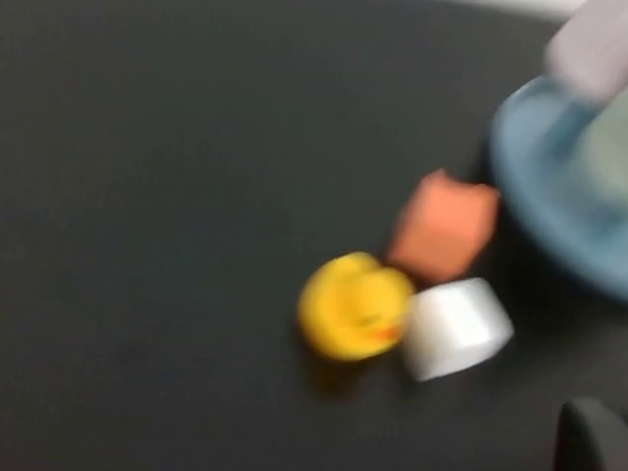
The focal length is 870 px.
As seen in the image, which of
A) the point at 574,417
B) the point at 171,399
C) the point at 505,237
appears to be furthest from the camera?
the point at 505,237

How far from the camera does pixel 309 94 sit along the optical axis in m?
0.536

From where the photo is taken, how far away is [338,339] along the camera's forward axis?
39.6 cm

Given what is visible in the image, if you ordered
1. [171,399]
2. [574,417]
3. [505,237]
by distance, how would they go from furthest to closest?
[505,237] → [171,399] → [574,417]

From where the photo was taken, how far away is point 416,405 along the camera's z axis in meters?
0.402

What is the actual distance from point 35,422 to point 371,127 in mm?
279

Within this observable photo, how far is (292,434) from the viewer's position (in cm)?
37.0

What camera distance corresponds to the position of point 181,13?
550mm

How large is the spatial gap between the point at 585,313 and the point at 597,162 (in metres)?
0.083

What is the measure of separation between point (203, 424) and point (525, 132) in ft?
0.992

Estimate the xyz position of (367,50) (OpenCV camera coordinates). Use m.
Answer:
(0.035, -0.124, 0.587)

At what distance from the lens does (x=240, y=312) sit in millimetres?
405

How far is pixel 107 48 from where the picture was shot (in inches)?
19.89

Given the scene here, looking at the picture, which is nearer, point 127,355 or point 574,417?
point 574,417

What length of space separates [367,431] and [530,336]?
11.9 cm

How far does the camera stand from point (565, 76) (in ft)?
1.666

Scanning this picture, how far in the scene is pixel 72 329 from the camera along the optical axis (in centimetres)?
37.0

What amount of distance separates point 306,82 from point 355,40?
68 millimetres

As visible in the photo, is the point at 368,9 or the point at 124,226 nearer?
the point at 124,226

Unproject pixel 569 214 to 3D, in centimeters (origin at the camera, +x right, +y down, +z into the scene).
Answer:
(15.0, -1.2, 52.0)

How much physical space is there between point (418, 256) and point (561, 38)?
168 mm

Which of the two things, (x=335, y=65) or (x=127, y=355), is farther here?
(x=335, y=65)

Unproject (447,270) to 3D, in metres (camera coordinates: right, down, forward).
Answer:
(0.069, 0.018, 0.455)
